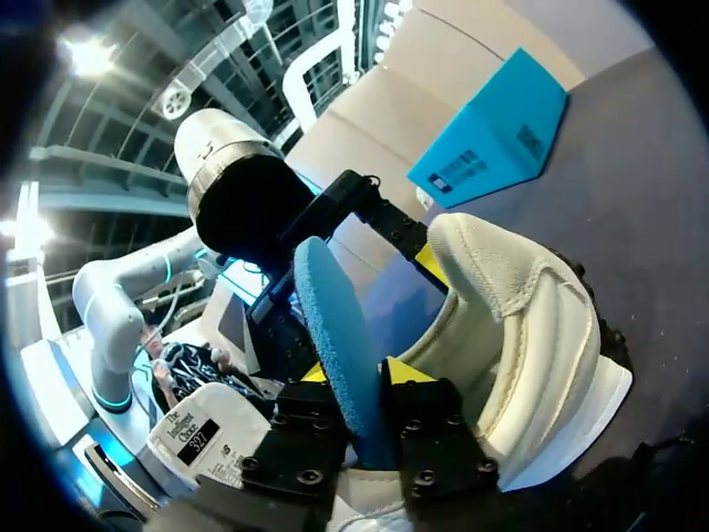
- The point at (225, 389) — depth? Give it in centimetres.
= 10.7
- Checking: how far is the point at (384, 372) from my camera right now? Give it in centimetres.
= 9.7
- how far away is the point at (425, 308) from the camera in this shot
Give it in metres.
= 0.343
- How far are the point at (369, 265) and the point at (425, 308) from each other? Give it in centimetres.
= 164.8
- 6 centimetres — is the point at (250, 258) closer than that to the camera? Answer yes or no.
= No.
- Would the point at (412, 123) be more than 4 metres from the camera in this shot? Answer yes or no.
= No.
